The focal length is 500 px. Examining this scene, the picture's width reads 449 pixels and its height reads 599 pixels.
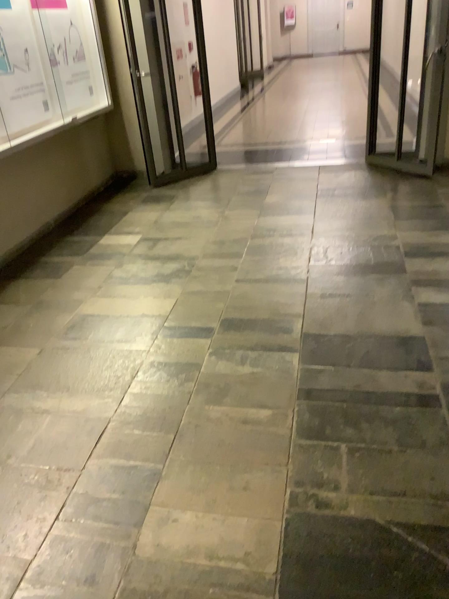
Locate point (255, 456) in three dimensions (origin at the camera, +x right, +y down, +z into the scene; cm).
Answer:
(12, 60, 184)

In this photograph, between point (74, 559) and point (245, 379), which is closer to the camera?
point (74, 559)

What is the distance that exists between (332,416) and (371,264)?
1432 millimetres

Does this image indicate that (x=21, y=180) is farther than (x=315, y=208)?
No

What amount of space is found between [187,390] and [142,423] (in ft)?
0.84

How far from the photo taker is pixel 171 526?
1.61m

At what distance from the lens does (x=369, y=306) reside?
2693 mm

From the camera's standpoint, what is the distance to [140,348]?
2545 mm

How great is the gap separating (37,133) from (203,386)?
276cm

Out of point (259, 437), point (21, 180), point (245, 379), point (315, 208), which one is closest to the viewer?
point (259, 437)

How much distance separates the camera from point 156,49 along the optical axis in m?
4.71

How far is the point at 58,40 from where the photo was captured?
422 cm

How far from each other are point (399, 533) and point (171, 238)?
278 centimetres

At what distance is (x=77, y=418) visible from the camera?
6.94 ft

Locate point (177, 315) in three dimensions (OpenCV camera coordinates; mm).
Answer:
(-258, 129, 2805)

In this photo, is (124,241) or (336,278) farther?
(124,241)

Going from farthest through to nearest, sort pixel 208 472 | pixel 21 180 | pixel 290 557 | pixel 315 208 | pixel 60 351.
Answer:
pixel 315 208 > pixel 21 180 > pixel 60 351 > pixel 208 472 > pixel 290 557

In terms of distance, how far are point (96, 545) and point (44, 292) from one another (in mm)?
2014

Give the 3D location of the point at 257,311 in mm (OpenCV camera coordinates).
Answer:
(188, 101, 2760)

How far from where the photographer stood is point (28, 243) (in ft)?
12.8

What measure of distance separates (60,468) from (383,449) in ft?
3.94

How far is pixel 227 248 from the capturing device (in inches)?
141

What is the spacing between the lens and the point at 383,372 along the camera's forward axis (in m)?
2.19
